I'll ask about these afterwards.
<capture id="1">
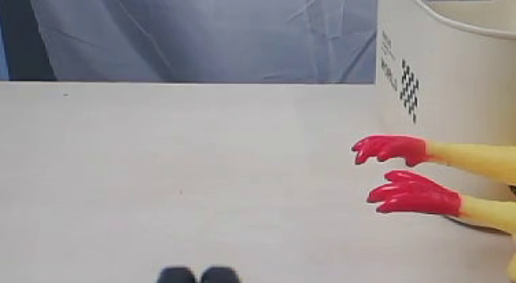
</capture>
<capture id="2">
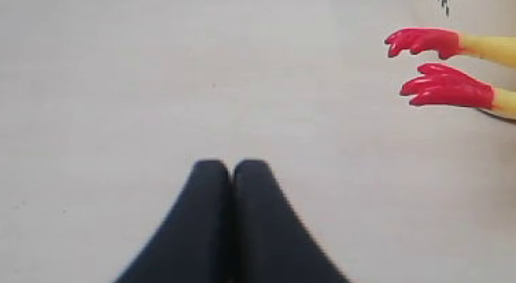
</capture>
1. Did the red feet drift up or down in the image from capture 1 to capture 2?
up
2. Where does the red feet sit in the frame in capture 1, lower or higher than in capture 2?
lower
